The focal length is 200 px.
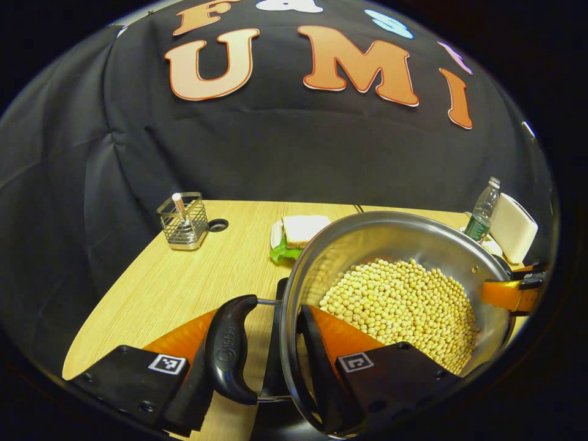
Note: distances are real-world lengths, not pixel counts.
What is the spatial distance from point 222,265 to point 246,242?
87mm

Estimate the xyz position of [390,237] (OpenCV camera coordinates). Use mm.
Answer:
(112, 22, 205)

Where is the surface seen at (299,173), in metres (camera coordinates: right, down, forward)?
(0.021, -0.167, 0.593)

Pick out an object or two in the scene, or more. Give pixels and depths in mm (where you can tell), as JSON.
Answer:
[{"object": "plate", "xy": [277, 234], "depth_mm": 426}, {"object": "wooden table", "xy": [161, 288], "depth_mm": 274}, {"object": "pot", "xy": [393, 244], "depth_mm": 209}, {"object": "wire holder", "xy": [183, 222]}, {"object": "induction cooktop", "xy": [276, 367]}, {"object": "black side handle", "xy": [229, 349], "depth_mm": 67}]

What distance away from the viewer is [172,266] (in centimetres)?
32.9

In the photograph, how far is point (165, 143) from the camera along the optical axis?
0.522 meters

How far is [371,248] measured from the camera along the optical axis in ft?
0.673

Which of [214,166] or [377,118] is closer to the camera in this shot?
[377,118]

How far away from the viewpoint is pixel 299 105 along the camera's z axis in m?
0.456

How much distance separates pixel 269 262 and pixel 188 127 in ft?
1.743

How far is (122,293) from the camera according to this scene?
9.42 inches

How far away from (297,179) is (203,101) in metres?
0.412

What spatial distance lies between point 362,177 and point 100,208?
0.861 meters

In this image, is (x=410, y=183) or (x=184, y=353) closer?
(x=184, y=353)

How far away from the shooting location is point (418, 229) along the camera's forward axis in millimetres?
199

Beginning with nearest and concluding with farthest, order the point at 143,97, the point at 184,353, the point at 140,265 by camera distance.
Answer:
the point at 184,353
the point at 140,265
the point at 143,97

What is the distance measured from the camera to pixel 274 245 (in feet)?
1.299

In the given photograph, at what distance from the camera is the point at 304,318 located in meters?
0.109
